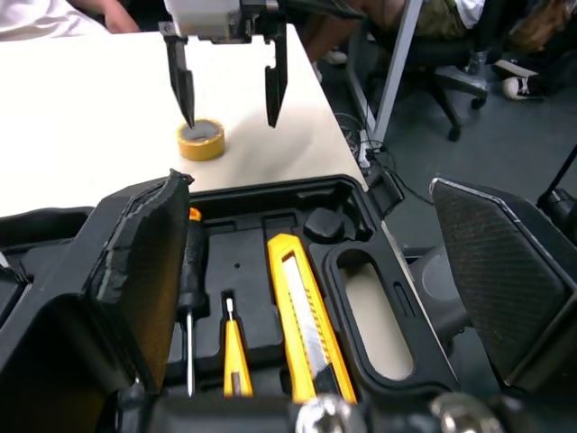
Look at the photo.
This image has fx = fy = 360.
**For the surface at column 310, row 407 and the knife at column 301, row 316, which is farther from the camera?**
knife at column 301, row 316

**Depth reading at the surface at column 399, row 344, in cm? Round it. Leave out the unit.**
22

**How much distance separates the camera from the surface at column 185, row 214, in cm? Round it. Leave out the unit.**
9

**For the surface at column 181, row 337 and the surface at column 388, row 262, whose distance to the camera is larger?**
surface at column 388, row 262

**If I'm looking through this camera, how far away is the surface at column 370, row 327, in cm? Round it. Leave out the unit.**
23

